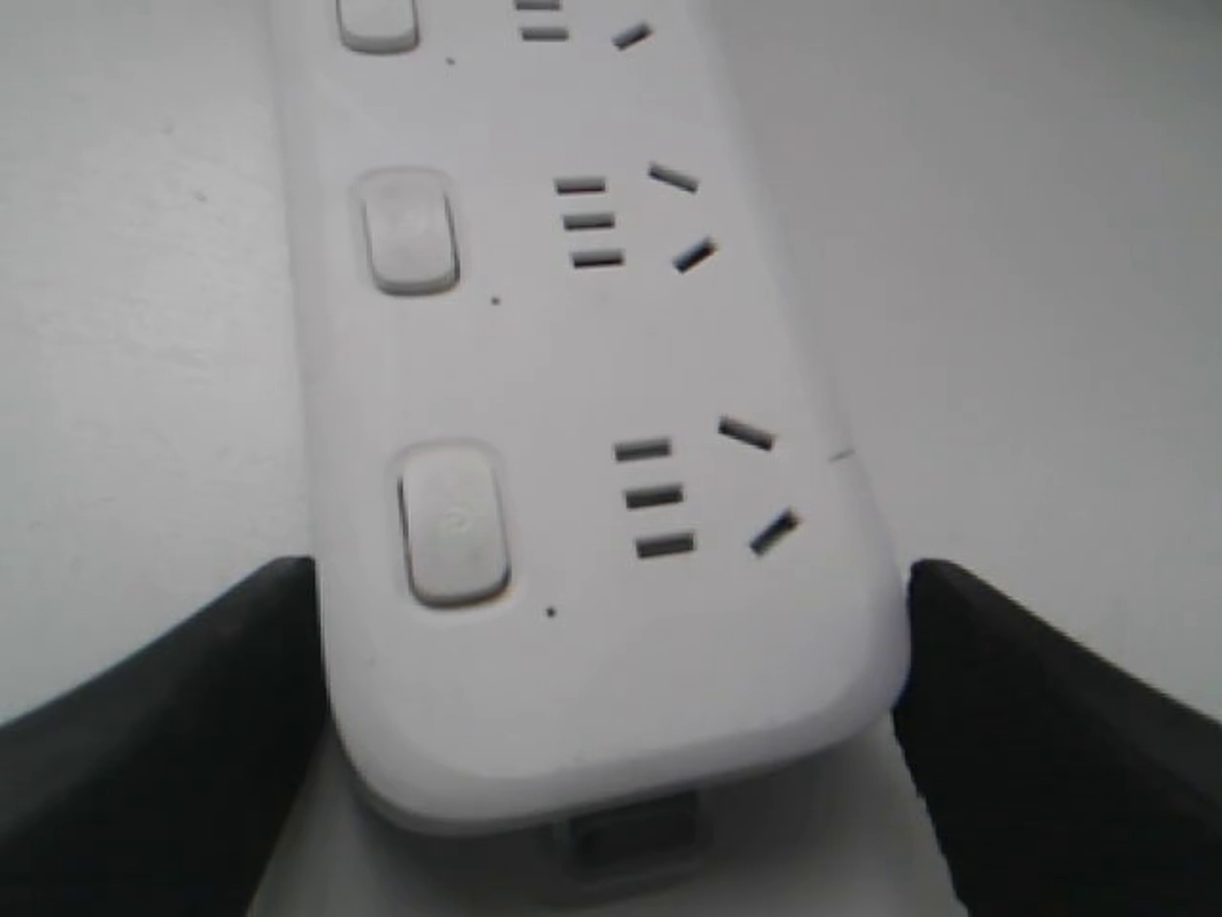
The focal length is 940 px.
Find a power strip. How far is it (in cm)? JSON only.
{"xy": [594, 342], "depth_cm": 12.4}
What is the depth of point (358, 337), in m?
0.12
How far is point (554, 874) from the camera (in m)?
0.12
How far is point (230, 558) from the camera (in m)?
0.14
